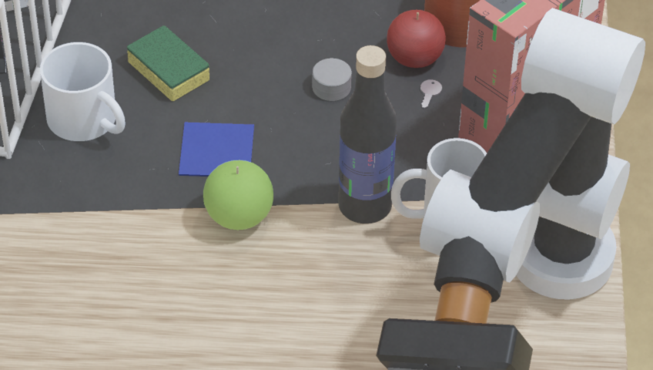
Query: What's the distance to point (228, 168) from the camera position? Reply in plain English.
Result: Measured from the camera, point (228, 168) is 219 cm away.
Query: camera to the key at (430, 91) distance pls
Reply in plain English.
Result: The key at (430, 91) appears at a camera distance of 236 cm.
Query: Work out how far the sponge at (168, 62) is from the camera's viewpoint. Reply in plain English.
Result: The camera is separated from the sponge at (168, 62) by 235 cm.
